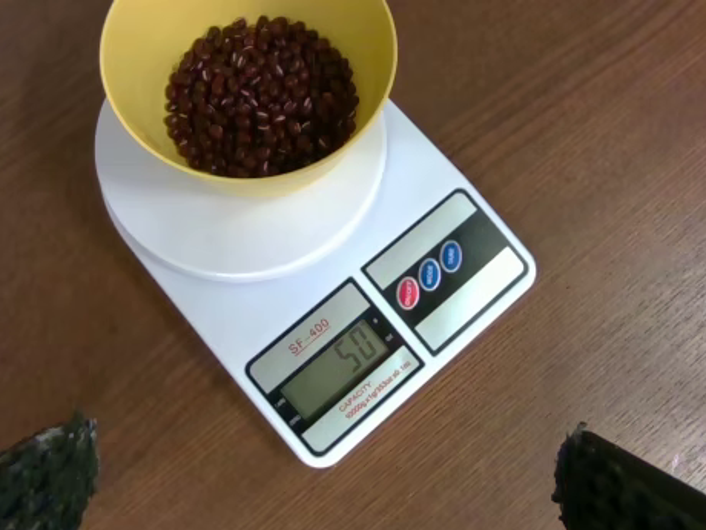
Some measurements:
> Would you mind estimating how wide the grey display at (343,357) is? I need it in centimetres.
I'd put it at 2.2 centimetres.
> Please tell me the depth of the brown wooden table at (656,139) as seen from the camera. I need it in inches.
11.3 inches from the camera.
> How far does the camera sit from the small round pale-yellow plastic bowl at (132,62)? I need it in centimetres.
Roughly 21.5 centimetres from the viewpoint.
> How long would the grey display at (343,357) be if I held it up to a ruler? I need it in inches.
My estimate is 2.0 inches.
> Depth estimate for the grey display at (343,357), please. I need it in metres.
Estimated at 0.238 metres.
